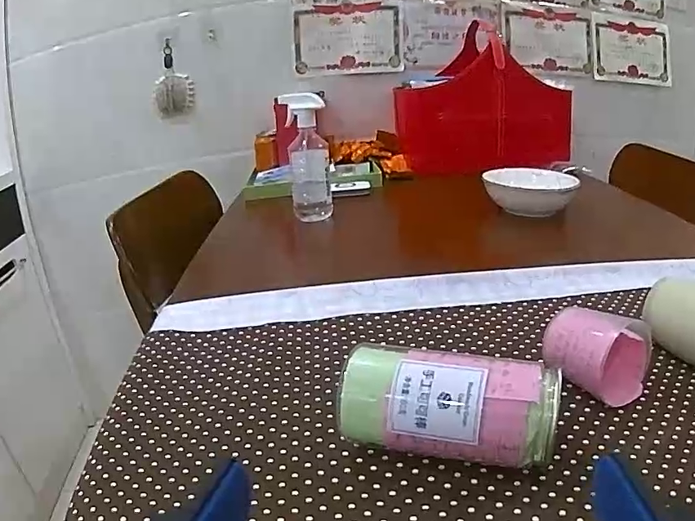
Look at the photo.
**A vertical line starts at the photo's centre and slides sideways. To reach a side edge without ever crossing the pink plastic cup, which way should it slide, left or right?**
Left.

**Is the white bowl at (527,193) less or more of a hazard to an arm working on the right side of the view than to one on the left?**
More.

**With x increasing rightward, is the step dx from the pink plastic cup to the image centre positive?**
No.

